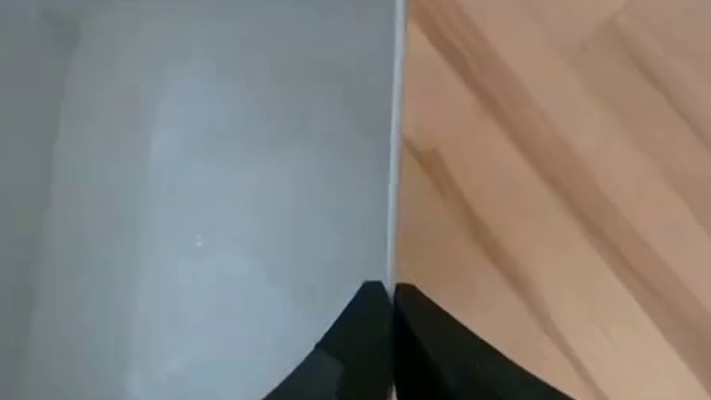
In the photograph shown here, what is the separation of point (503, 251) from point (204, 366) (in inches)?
6.62

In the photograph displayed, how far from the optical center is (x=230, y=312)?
0.715 feet

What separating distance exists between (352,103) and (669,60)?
0.536 feet

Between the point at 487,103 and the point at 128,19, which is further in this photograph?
the point at 487,103

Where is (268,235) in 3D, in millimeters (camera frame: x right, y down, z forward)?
(-38, 15, 220)

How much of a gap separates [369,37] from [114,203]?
0.14 meters

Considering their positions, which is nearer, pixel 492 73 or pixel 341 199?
pixel 341 199

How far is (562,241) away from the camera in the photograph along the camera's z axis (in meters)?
0.27

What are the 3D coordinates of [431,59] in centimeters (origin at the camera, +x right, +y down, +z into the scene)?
(4.3, -8.0, 29.4)

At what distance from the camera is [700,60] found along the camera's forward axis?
9.96 inches

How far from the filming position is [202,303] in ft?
0.73

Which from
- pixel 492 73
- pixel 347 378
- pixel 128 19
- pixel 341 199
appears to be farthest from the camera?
pixel 492 73

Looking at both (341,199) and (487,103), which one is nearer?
(341,199)

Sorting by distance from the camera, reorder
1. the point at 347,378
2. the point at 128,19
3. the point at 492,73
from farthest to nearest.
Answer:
the point at 492,73 → the point at 128,19 → the point at 347,378

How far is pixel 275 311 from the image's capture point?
21.5cm

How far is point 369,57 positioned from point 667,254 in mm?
180

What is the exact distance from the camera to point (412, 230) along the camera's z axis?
300 mm

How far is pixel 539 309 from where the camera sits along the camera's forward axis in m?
0.28

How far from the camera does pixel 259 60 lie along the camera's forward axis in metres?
0.23

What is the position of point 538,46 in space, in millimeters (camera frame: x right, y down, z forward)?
(97, -82, 276)

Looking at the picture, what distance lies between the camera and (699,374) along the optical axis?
0.838 feet

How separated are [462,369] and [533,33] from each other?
0.25m

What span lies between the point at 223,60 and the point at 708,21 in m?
0.23
